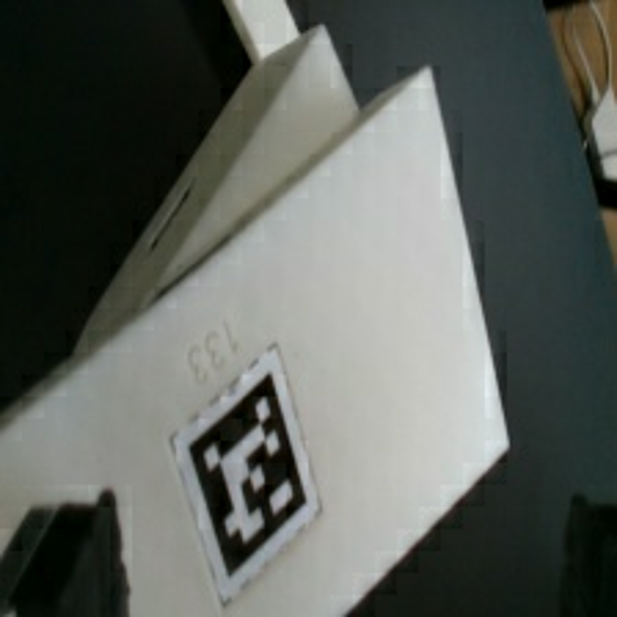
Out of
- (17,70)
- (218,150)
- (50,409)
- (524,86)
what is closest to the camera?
(50,409)

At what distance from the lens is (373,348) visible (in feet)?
0.32

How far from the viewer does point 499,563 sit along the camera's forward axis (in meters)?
0.35

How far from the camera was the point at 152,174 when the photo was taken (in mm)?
241

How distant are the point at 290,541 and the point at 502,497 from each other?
0.958 ft

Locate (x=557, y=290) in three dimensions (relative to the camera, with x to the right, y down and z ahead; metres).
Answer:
(0.186, -0.006, 0.331)

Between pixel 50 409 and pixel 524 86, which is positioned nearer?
pixel 50 409

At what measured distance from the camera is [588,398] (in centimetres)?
35.4

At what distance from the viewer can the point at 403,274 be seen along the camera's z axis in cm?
9.8

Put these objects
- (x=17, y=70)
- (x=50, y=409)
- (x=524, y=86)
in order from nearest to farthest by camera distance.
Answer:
1. (x=50, y=409)
2. (x=17, y=70)
3. (x=524, y=86)

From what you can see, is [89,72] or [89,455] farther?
[89,72]

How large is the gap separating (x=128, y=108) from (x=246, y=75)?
6.4 cm

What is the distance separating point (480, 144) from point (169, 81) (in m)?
0.20

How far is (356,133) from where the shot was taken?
93 mm

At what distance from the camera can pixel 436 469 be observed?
0.345 ft

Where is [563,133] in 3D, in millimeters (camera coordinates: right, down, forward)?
(181, -69, 316)

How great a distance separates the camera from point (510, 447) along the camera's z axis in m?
0.34

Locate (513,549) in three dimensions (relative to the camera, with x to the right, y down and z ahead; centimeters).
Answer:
(16.1, 11.1, 35.1)

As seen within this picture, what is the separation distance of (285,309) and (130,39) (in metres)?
0.18

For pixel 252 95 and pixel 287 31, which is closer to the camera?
pixel 252 95

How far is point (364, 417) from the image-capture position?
0.326ft

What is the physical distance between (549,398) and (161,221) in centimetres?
29.8

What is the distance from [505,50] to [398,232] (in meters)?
0.24
